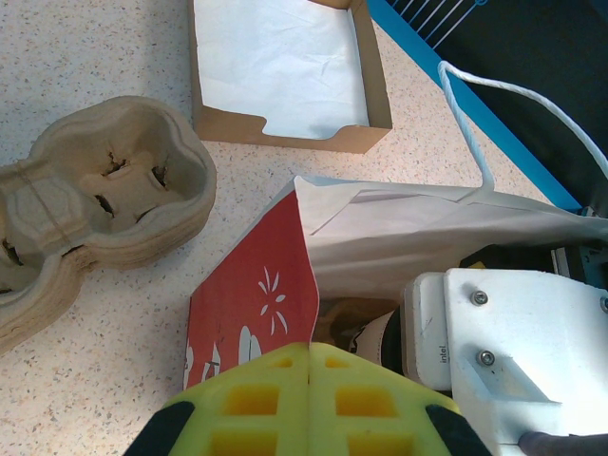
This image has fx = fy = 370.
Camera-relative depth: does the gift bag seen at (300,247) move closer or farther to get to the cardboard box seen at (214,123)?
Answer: farther
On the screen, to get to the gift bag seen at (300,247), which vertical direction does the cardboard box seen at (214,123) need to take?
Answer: down
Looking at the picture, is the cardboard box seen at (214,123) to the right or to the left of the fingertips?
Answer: left
